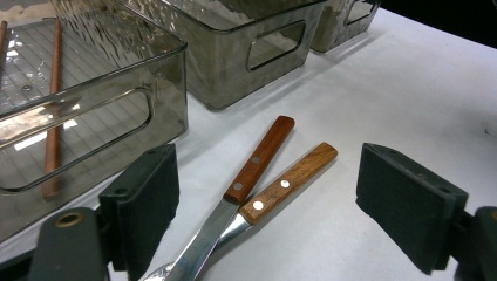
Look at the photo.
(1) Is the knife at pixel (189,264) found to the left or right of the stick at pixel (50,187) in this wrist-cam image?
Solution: right
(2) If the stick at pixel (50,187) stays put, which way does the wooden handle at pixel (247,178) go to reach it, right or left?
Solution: left
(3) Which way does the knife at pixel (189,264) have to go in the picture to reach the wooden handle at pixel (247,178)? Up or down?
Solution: up
